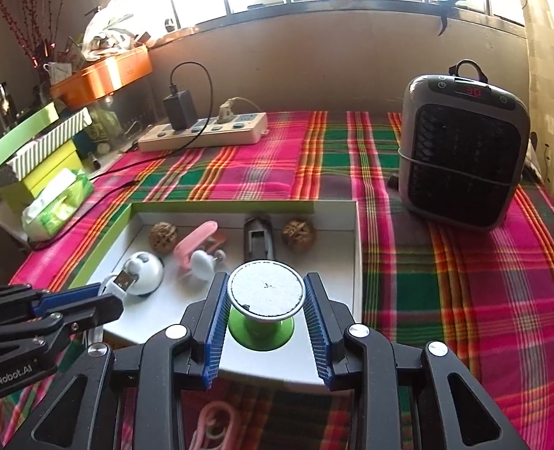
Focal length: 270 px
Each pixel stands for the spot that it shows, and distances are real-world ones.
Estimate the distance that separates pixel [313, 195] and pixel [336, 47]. 35.4 centimeters.
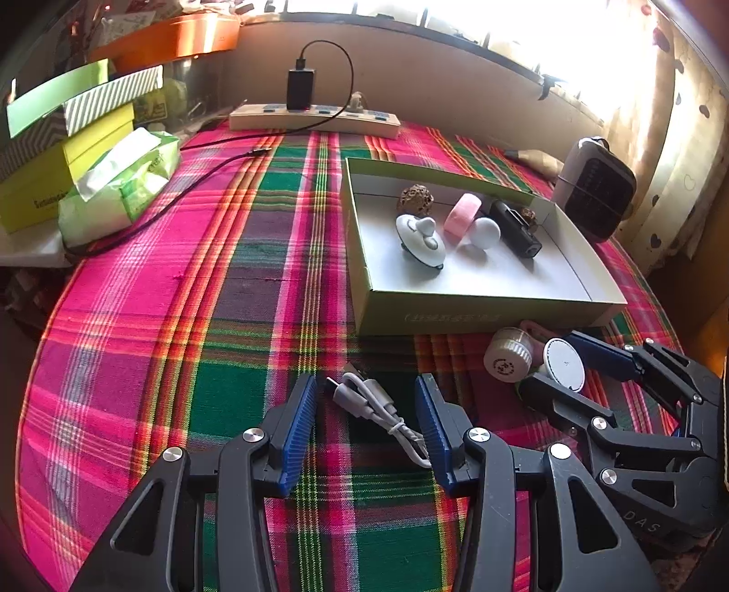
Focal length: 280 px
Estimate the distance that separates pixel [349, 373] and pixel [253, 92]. 60.3 centimeters.
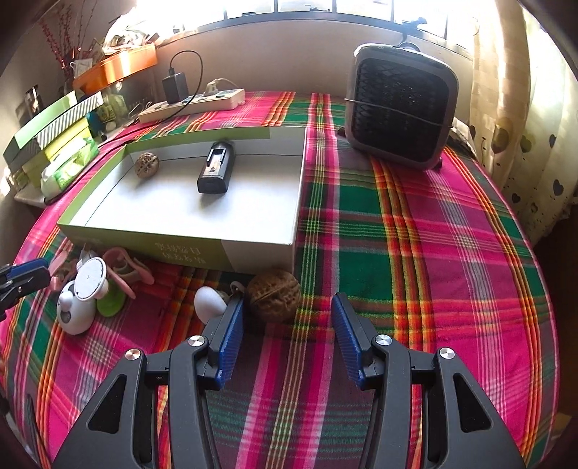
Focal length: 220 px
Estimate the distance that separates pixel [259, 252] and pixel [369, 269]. 7.4 centimeters.
